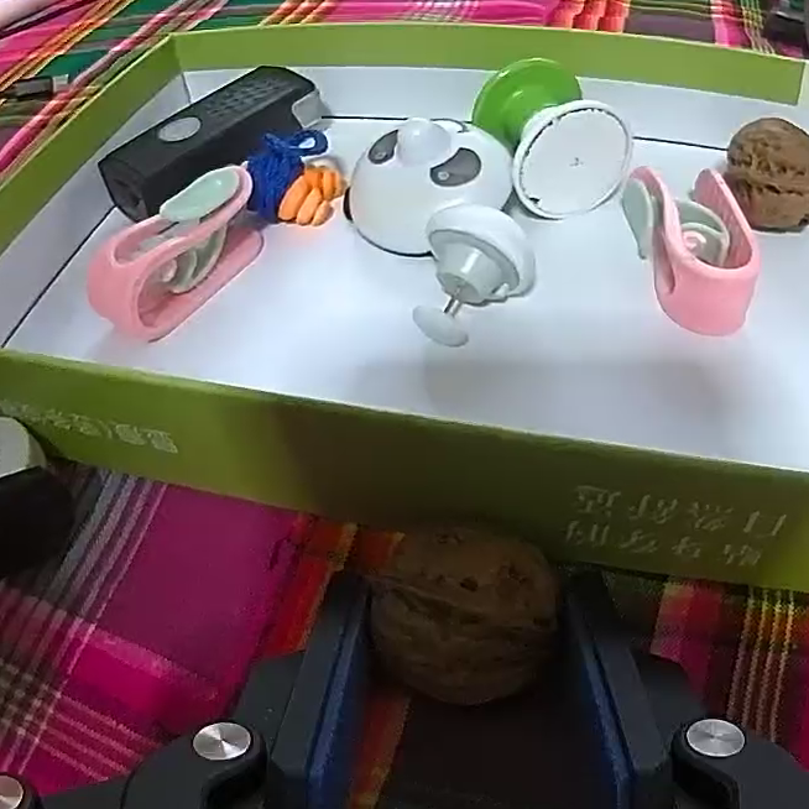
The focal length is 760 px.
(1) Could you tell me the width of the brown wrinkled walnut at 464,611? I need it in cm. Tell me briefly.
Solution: Maybe 2.9 cm.
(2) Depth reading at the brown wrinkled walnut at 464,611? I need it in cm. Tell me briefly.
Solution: Its depth is about 10.9 cm.
